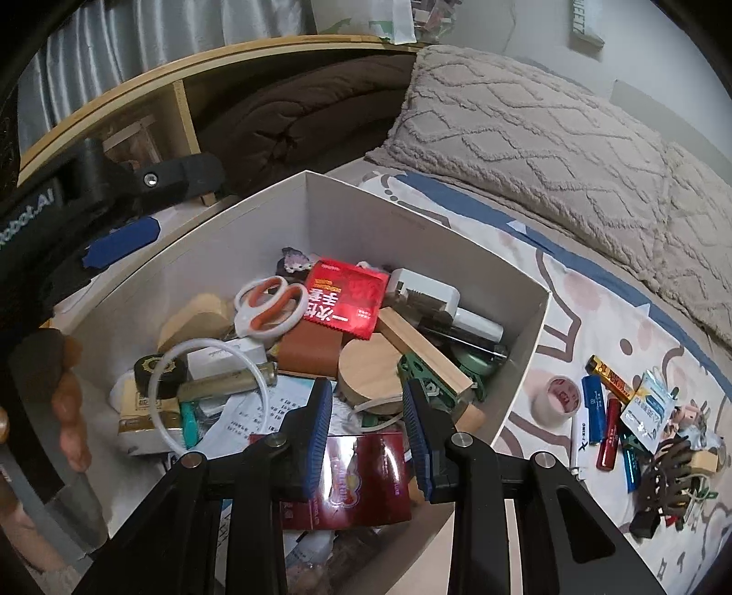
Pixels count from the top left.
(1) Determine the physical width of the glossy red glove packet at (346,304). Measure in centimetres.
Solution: 6.3
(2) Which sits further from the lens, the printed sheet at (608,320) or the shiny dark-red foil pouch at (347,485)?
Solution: printed sheet
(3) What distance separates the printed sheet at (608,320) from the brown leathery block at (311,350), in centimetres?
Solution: 36.1
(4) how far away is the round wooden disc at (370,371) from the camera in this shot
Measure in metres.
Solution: 0.195
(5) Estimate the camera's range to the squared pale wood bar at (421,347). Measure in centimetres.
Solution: 20.3
